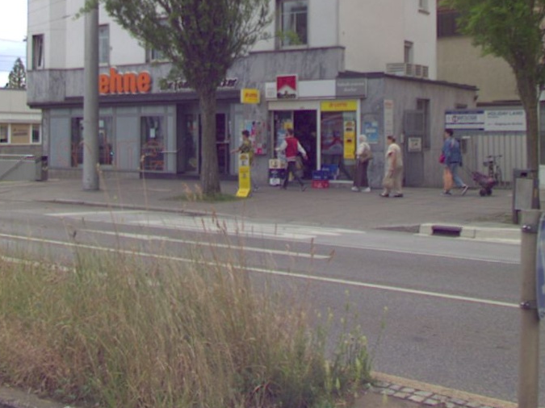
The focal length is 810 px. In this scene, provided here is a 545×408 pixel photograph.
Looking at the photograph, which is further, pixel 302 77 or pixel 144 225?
pixel 302 77

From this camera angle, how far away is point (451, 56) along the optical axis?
44.2 metres

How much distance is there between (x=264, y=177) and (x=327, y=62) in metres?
4.02

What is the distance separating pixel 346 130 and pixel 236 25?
5.01 meters

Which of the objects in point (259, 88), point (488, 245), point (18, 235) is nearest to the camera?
point (18, 235)

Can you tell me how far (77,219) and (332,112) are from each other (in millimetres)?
9849

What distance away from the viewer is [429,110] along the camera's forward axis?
25826mm

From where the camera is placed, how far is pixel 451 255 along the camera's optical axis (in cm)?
1149

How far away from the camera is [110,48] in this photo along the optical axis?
97.6 ft

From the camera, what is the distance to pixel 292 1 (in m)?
24.1

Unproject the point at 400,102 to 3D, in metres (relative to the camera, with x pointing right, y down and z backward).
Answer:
(3.68, -2.90, -23.88)

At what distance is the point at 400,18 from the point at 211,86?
976 cm

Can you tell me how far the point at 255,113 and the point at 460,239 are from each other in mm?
11982

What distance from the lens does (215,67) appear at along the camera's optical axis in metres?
20.0

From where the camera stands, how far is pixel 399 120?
2394cm

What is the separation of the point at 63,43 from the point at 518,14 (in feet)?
69.2

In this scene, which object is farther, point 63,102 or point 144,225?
point 63,102

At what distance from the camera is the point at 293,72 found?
24.3 m

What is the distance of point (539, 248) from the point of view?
514 inches

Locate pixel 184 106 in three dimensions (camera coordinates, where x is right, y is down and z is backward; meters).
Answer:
(-3.04, -3.26, -27.52)

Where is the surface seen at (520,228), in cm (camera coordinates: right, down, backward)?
(427, 37, -1477)

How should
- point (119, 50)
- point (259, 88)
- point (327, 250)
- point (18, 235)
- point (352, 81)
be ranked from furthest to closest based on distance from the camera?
1. point (119, 50)
2. point (259, 88)
3. point (352, 81)
4. point (18, 235)
5. point (327, 250)

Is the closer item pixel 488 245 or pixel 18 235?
pixel 18 235
